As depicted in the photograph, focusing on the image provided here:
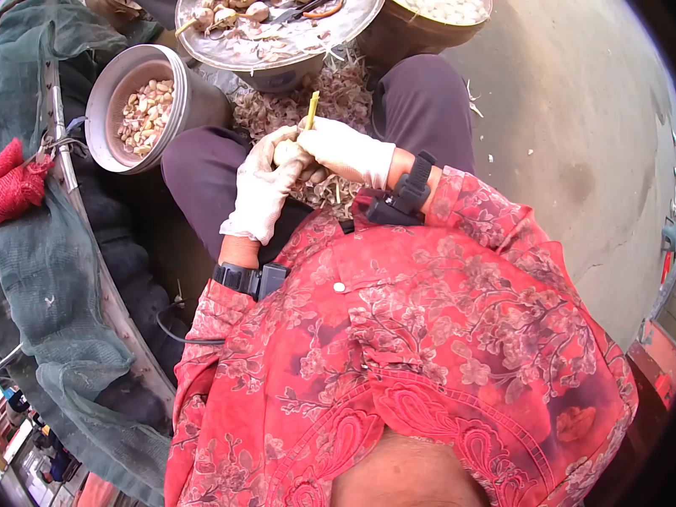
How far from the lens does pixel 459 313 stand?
0.193m

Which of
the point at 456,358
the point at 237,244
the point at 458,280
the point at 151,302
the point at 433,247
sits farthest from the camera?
the point at 151,302

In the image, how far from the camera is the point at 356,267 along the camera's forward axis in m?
0.252

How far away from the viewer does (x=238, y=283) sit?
30.0 cm

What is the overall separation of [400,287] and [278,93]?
26.07 inches

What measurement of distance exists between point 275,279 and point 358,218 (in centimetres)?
14.1

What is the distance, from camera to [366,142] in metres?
0.266

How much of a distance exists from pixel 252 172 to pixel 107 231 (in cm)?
43.6

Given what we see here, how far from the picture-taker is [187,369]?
0.246 m

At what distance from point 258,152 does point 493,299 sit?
0.948 ft

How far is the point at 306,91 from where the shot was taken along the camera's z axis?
0.605 metres

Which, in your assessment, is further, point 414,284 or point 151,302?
point 151,302

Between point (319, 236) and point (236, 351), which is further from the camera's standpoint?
point (319, 236)

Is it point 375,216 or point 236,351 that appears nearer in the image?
point 236,351

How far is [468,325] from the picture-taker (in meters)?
0.183

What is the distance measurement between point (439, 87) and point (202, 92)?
54.4 centimetres

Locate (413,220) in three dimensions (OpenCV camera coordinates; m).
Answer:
(0.093, -0.040, 0.307)

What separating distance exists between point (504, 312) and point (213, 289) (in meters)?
0.308

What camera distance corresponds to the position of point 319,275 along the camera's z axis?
0.261 metres

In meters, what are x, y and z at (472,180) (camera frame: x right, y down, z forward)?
(0.153, -0.079, 0.256)

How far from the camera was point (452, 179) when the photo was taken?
0.253 metres

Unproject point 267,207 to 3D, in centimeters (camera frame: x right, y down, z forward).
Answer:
(-8.3, -5.4, 29.7)

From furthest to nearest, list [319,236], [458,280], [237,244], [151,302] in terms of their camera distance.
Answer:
[151,302]
[319,236]
[237,244]
[458,280]
